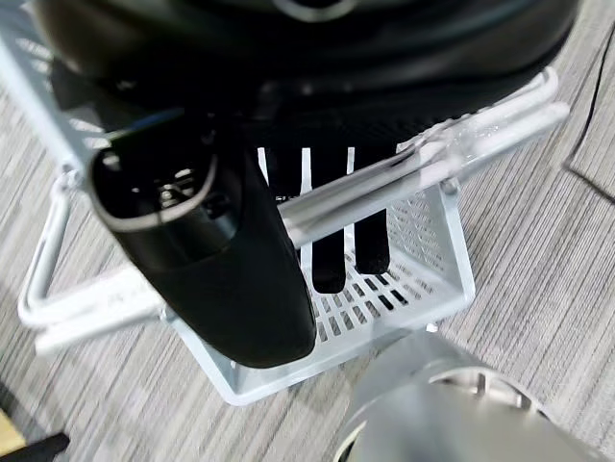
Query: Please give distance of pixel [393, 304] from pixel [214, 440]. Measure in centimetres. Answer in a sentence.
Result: Measured point to point, pixel [393, 304] and pixel [214, 440] are 60.2 centimetres apart.
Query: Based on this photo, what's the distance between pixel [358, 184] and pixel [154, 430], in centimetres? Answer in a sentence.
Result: Pixel [358, 184] and pixel [154, 430] are 88.4 centimetres apart.
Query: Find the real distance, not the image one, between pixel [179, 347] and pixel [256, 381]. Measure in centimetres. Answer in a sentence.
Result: In the real scene, pixel [179, 347] and pixel [256, 381] are separated by 54.7 centimetres, point to point.
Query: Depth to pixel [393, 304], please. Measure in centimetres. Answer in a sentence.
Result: The depth of pixel [393, 304] is 35.5 centimetres.
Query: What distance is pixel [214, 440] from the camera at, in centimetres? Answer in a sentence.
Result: Pixel [214, 440] has a depth from the camera of 68.1 centimetres.
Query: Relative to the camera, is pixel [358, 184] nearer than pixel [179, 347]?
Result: Yes
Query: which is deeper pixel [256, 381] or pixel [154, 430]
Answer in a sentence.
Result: Of pixel [256, 381] and pixel [154, 430], the one farther from the camera is pixel [154, 430].
